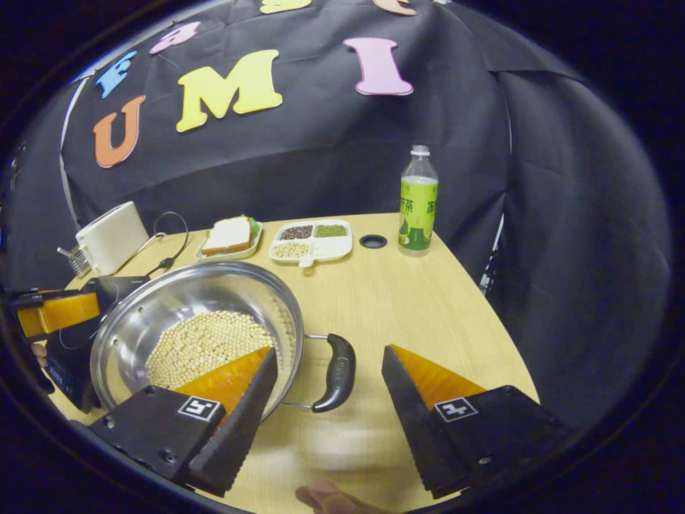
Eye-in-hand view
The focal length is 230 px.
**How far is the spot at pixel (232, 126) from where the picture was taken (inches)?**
20.9in.

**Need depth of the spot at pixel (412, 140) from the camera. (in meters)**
0.587m.

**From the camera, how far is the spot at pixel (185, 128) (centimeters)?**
Looks like 49.6cm.

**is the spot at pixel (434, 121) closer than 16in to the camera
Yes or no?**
No.

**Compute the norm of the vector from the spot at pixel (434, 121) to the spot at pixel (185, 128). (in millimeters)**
I'd say 781mm.

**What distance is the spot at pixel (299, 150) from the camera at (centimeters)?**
Close to 59.8cm.

